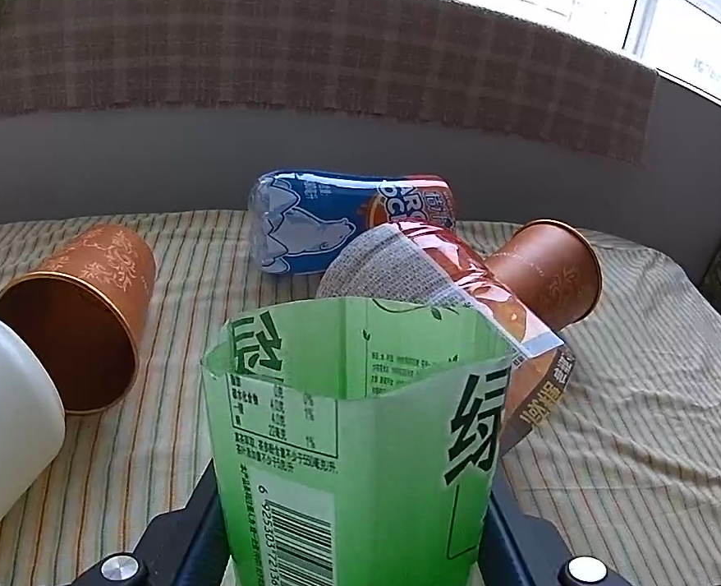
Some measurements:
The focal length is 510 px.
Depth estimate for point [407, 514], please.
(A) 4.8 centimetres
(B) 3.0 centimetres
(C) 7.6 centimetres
(C) 7.6 centimetres
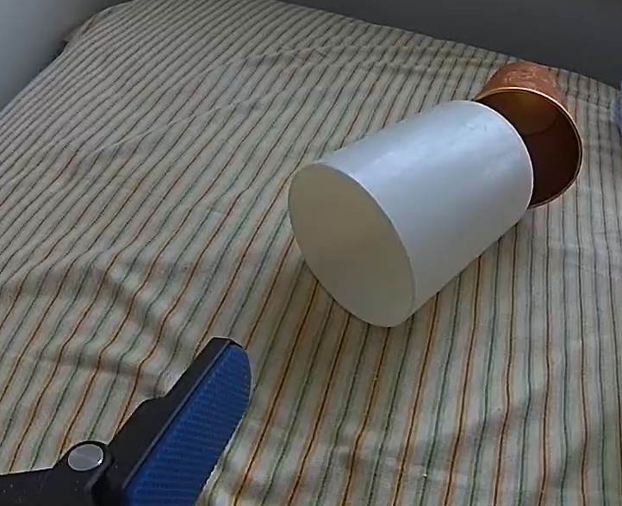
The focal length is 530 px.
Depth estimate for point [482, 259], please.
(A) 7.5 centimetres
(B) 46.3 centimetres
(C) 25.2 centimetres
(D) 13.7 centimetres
(C) 25.2 centimetres
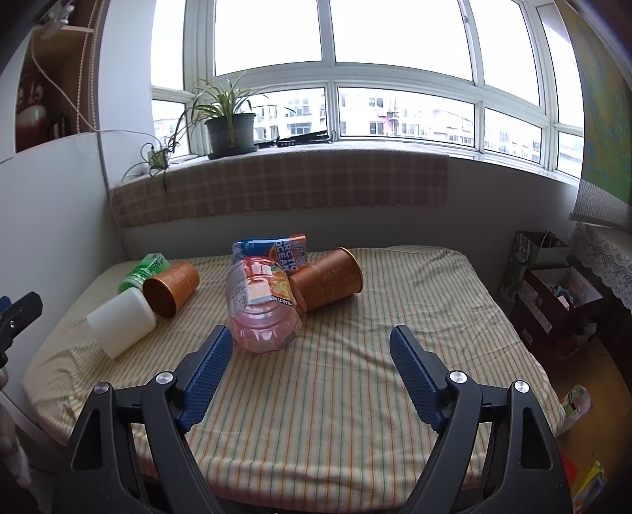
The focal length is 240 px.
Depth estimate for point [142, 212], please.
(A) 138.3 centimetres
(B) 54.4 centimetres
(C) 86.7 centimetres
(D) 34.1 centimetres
(B) 54.4 centimetres
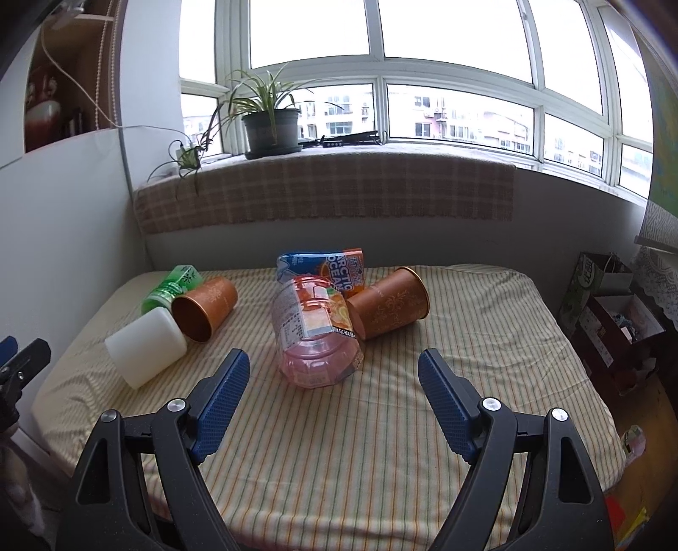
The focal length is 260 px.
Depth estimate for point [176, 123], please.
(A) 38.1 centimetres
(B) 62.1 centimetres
(B) 62.1 centimetres
